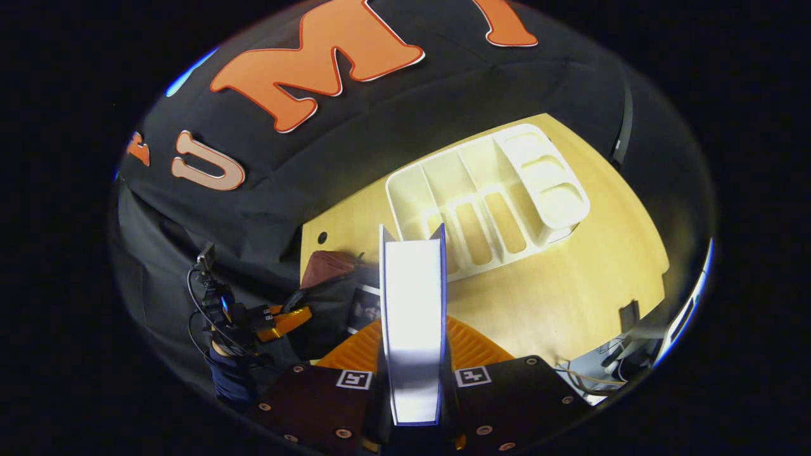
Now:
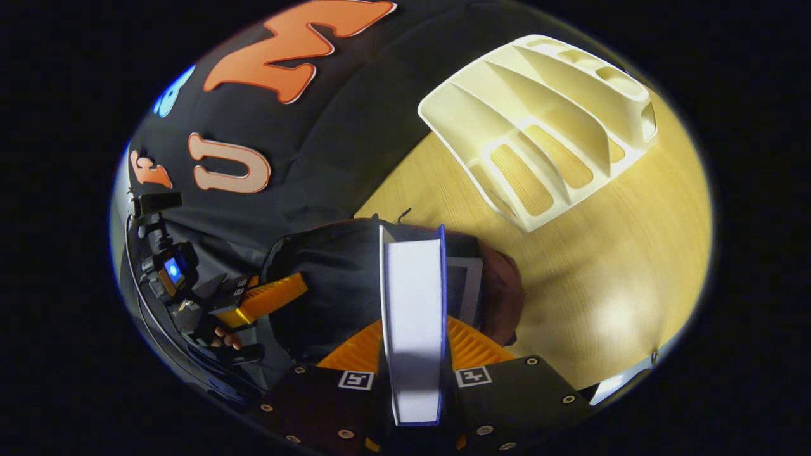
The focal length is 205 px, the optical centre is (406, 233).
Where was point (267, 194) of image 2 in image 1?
[231, 195]
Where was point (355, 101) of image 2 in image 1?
[337, 144]
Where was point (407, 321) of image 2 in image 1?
moved
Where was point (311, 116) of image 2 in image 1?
[295, 147]
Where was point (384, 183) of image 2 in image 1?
[335, 207]
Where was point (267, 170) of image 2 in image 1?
[241, 178]
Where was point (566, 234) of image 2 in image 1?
[460, 291]
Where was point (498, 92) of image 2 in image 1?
[454, 177]
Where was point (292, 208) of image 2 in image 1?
[250, 211]
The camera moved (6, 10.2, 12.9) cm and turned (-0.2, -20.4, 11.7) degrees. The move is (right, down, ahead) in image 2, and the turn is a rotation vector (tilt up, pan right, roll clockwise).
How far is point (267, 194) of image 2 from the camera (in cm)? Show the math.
Same point in image 1: (231, 195)
Lens distortion: too large to triangulate
Depth ≈ 54.2 cm
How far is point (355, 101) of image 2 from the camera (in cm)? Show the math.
Same point in image 1: (337, 144)
Lens distortion: too large to triangulate
Depth ≈ 35.8 cm
